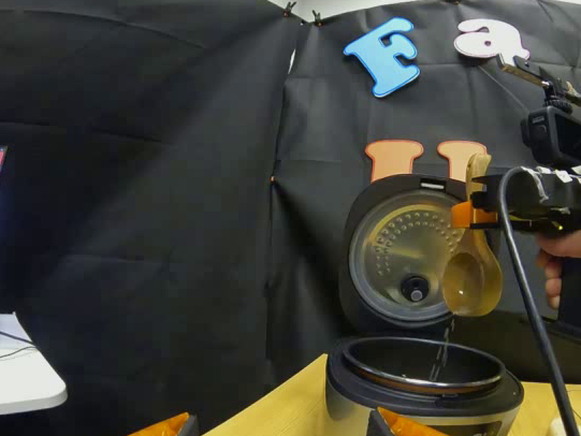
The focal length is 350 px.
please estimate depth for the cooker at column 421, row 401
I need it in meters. 0.236 meters
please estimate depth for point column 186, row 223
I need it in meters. 0.840 meters
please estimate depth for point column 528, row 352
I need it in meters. 0.575 meters
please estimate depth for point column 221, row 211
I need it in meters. 0.905 meters
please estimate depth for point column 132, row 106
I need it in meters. 0.759 meters
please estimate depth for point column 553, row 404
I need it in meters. 0.415 meters
